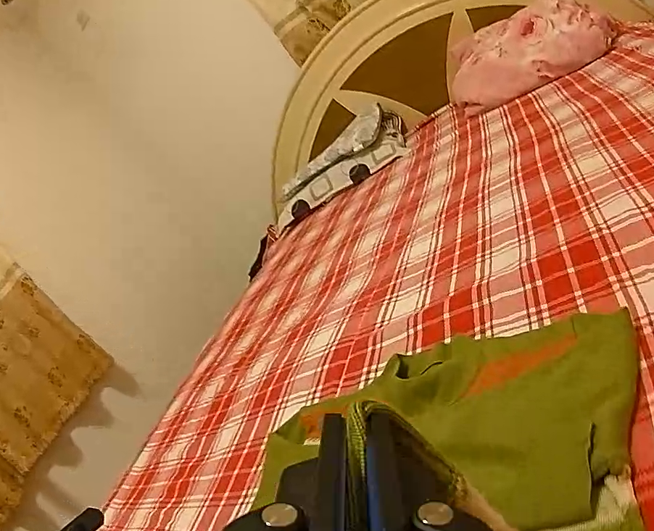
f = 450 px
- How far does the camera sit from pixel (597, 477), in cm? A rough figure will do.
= 23
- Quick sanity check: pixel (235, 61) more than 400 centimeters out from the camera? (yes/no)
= No.
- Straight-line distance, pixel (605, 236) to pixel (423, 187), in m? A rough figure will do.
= 0.64
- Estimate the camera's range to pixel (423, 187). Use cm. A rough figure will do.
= 106
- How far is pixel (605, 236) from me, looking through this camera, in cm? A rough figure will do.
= 44
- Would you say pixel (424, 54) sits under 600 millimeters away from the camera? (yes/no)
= No.
